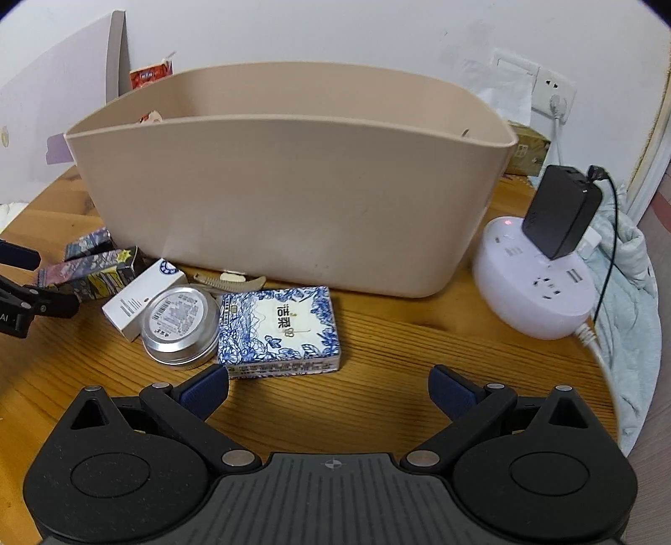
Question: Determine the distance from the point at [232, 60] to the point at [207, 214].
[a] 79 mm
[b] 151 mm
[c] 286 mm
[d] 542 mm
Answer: [d]

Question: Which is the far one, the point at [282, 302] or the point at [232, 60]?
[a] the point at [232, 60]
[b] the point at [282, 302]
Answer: [a]

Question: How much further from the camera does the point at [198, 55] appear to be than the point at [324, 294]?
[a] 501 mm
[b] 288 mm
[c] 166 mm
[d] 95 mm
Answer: [b]

